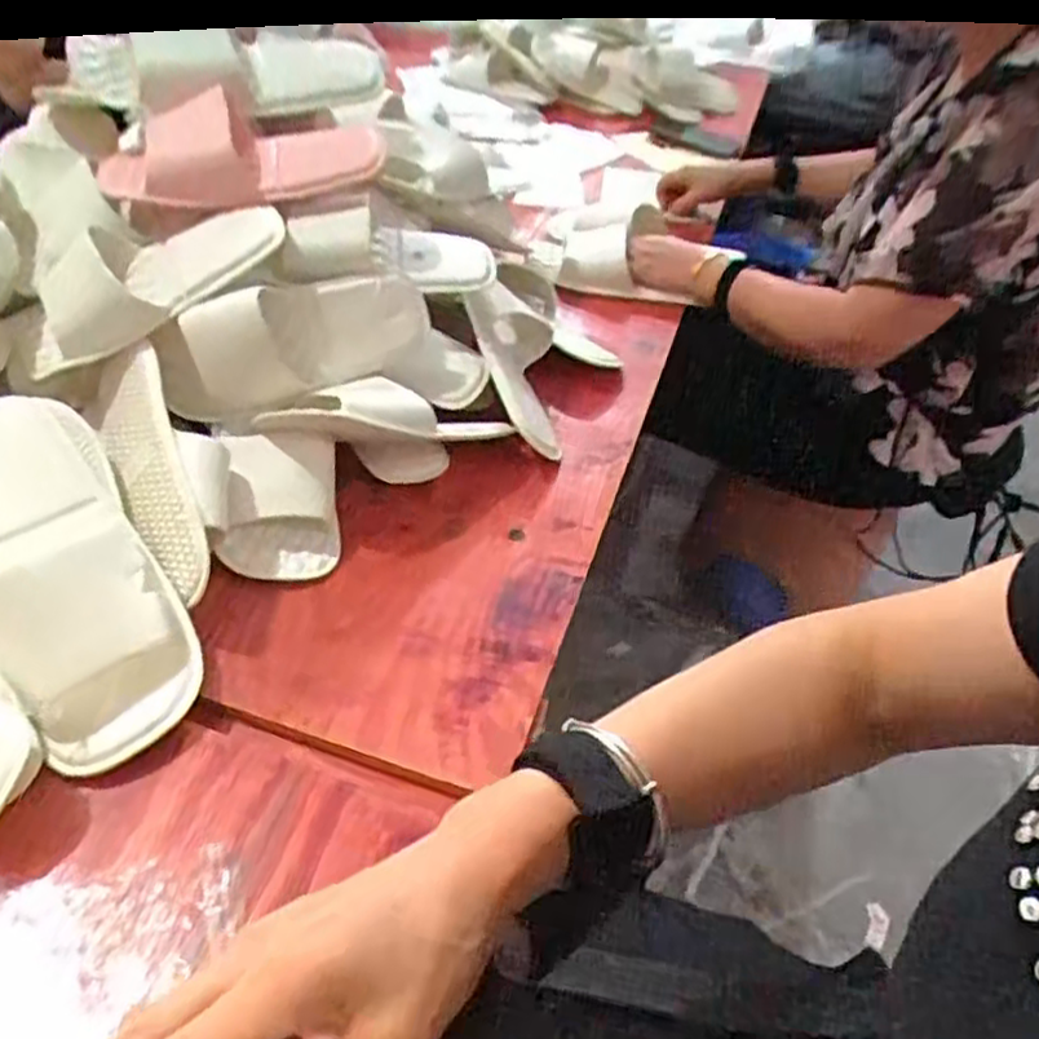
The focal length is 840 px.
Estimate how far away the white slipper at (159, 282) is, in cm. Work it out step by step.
Edges: (33, 366), (279, 213)
Physical size parallel to the image plane: about 23.0 cm
Size in pixels = sqrt((279 - 33)^2 + (366 - 213)^2) = 290 px
Distance from the camera = focal length * physical size / size in pixels = 840 * 23.0 / 290 = 66.6 cm
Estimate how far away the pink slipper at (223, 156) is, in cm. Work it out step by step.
Edges: (102, 161), (385, 161)
Physical size parallel to the image plane: about 23.7 cm
Size in pixels = 385 - 102 = 283 px
Distance from the camera = focal length * physical size / size in pixels = 840 * 23.7 / 283 = 70.3 cm
